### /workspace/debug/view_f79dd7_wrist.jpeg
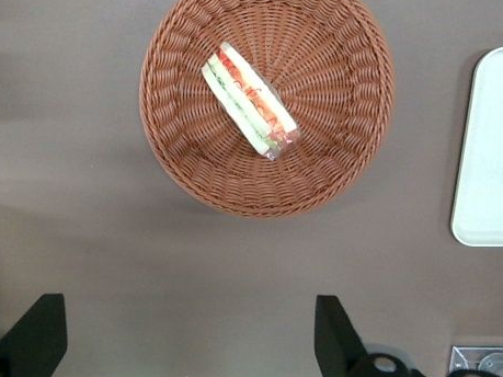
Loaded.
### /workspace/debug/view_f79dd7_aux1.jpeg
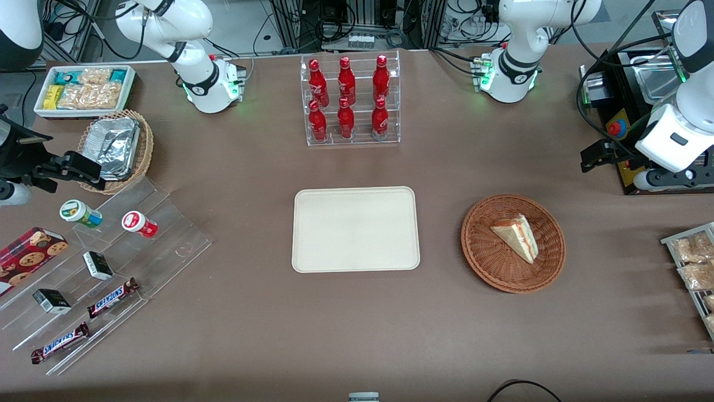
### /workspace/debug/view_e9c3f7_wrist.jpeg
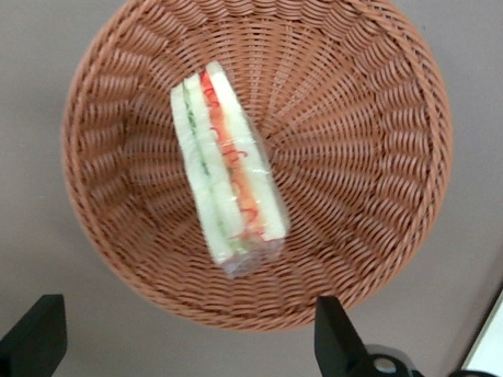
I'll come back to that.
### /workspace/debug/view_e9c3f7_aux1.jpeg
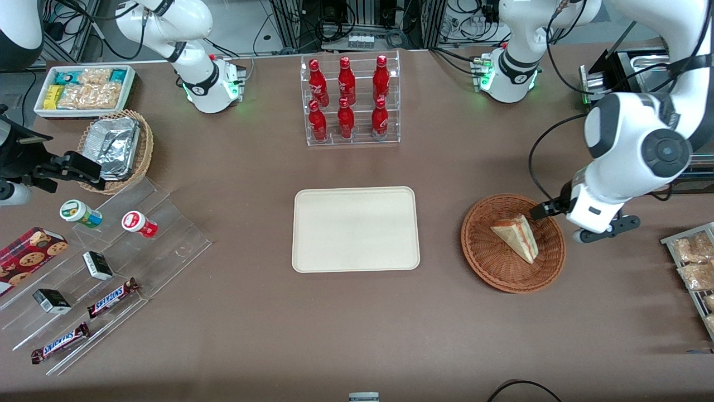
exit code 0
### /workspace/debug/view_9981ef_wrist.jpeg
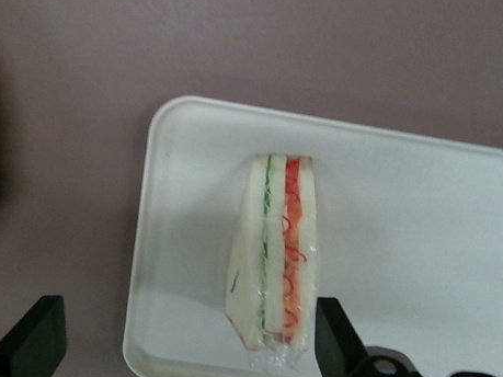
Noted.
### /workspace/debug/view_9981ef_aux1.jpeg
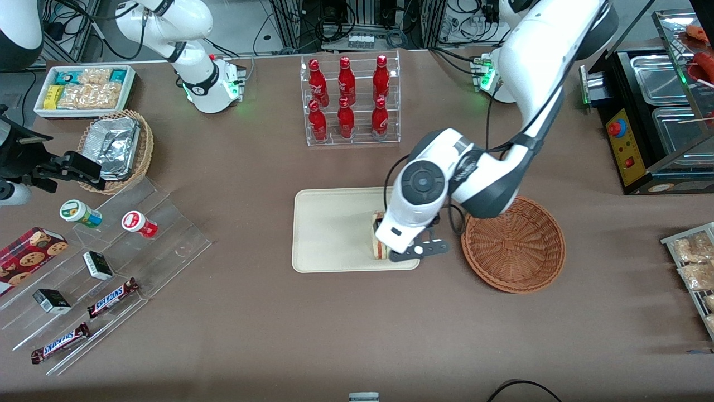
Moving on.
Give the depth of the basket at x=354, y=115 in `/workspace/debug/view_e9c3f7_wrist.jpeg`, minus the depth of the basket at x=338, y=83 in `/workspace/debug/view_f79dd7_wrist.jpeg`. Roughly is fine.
-18 cm.
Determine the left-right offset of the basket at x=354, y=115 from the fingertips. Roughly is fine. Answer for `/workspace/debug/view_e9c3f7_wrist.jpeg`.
12 cm to the right.
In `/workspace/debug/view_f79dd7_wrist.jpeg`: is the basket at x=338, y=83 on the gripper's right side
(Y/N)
Y.
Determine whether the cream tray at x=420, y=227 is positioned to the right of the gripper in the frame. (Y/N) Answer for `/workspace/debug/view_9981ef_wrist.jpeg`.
Y.
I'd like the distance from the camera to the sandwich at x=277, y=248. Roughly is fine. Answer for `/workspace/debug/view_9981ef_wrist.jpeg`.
30 cm.
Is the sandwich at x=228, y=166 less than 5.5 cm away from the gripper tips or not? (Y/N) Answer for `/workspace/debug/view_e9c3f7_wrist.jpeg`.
N.
